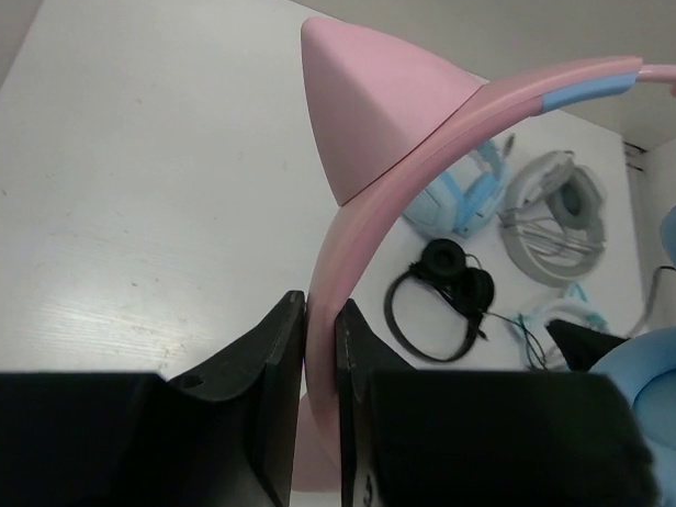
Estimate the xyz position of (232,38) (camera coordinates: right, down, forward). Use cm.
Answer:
(-16.5, -33.4, 66.8)

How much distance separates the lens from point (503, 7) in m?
0.692

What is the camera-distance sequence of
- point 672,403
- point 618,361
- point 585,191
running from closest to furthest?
point 672,403, point 618,361, point 585,191

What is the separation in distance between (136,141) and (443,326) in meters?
0.506

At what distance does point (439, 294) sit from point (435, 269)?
0.057 m

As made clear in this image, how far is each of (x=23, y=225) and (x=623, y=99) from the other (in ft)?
3.382

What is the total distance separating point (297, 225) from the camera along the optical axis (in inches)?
24.33

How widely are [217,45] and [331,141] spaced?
0.630m

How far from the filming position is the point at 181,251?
551mm

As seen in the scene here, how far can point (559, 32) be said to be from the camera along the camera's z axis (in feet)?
2.368

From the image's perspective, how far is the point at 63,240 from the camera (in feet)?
1.662

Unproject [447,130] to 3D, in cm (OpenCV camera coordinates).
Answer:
(2.8, -3.1, 11.0)

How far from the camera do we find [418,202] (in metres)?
0.622

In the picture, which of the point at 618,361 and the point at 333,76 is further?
the point at 618,361

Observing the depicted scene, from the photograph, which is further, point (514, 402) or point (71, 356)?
point (71, 356)

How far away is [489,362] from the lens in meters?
0.661

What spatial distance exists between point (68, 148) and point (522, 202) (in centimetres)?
66.5

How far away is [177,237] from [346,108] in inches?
19.05

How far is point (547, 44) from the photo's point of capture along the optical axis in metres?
0.748

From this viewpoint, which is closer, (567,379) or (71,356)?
(567,379)

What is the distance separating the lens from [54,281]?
0.492m

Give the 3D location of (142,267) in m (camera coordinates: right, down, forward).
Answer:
(-0.242, 0.017, 0.529)

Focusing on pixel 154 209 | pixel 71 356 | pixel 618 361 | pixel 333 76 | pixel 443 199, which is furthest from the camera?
pixel 443 199
